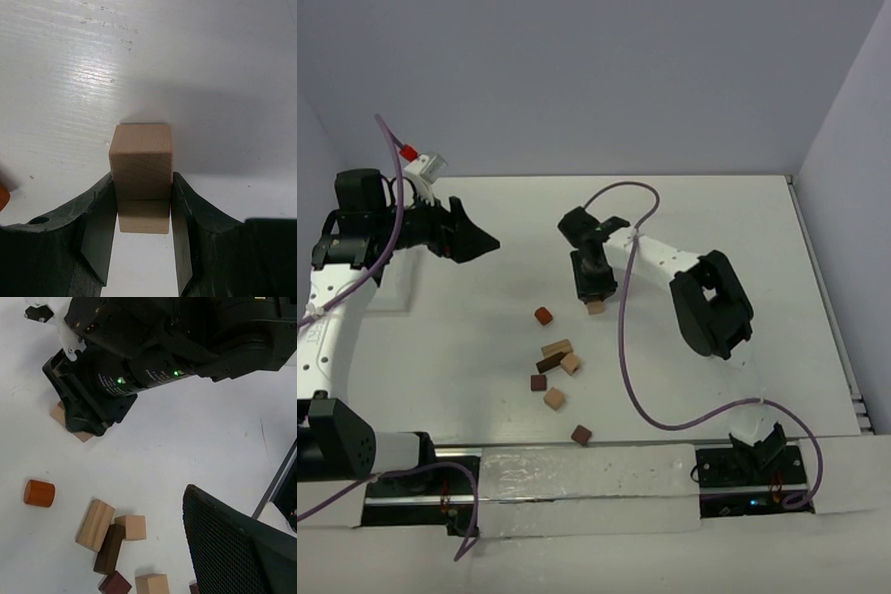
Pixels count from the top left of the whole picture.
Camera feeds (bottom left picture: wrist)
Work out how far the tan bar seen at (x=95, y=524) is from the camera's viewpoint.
I'd estimate 43.0 cm.
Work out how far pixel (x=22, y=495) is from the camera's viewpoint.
I'd estimate 40.3 cm.
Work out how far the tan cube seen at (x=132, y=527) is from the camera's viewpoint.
I'd estimate 44.3 cm.
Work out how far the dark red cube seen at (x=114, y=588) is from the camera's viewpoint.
I'd estimate 42.2 cm.
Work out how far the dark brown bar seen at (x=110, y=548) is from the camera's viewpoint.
I'd estimate 42.0 cm.
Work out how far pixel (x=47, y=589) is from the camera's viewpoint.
I'd estimate 38.8 cm.
